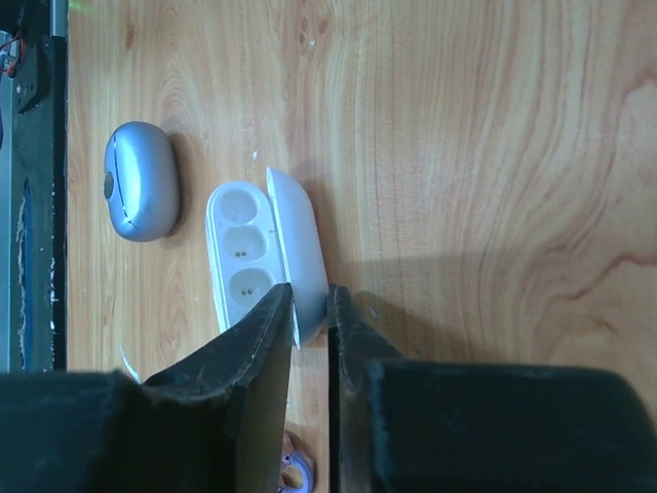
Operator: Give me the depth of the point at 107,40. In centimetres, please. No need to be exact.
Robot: It's about 31 centimetres away.
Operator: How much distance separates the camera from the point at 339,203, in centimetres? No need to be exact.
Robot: Looks like 16 centimetres.
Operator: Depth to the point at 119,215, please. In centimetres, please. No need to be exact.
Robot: It's 22 centimetres away.
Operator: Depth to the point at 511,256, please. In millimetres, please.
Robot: 117 millimetres from the camera.
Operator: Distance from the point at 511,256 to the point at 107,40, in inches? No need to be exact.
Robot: I'd say 12 inches.
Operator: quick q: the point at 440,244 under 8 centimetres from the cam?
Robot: no
